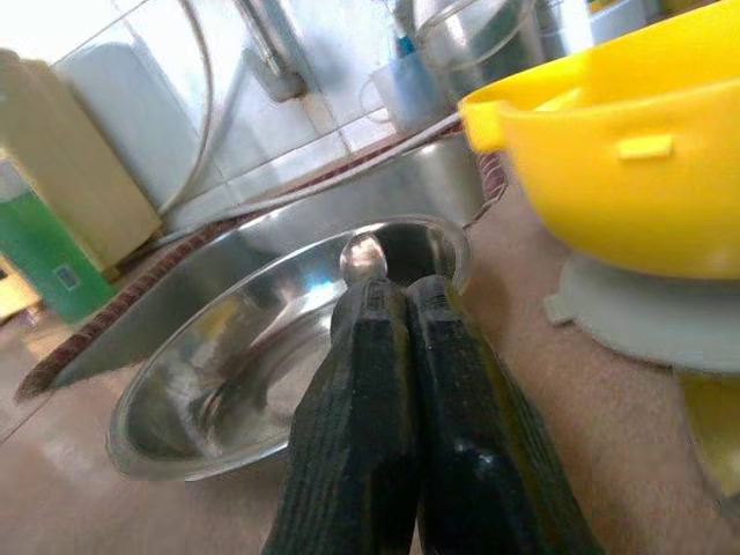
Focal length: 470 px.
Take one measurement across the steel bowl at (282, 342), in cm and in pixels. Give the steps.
Physical size ≈ 14.9 cm
Opposite edges: (132, 476), (423, 217)
Size in the image = √((423 - 132)² + (476 - 217)²) = 390 px
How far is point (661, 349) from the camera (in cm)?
11.5
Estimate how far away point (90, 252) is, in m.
0.56
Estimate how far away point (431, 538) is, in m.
0.06
